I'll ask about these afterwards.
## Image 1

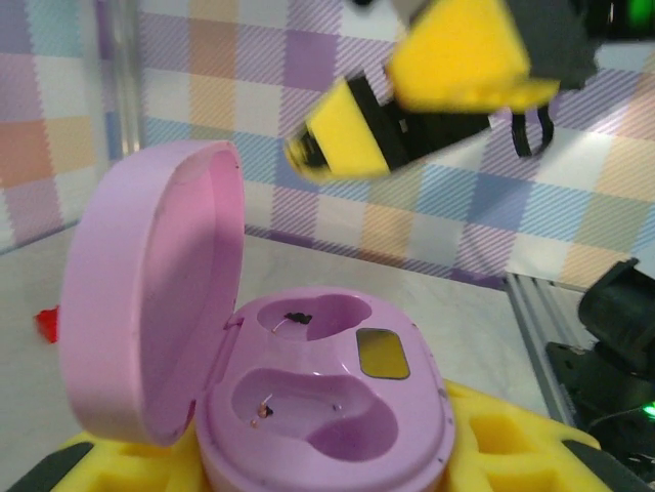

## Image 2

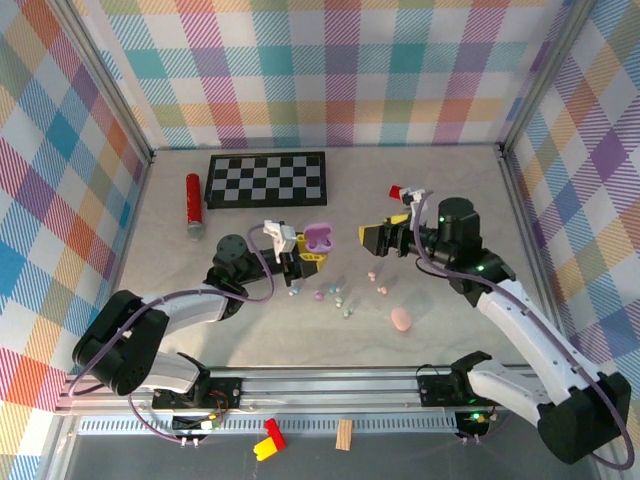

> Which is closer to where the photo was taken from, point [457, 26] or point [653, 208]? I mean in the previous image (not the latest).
Pretty sure it's point [457, 26].
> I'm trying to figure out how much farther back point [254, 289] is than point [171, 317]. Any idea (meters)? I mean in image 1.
The gap is 0.480 meters.
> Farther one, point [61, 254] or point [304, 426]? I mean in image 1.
Point [61, 254] is further away.
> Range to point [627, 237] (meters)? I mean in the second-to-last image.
Depth: 0.643 meters.
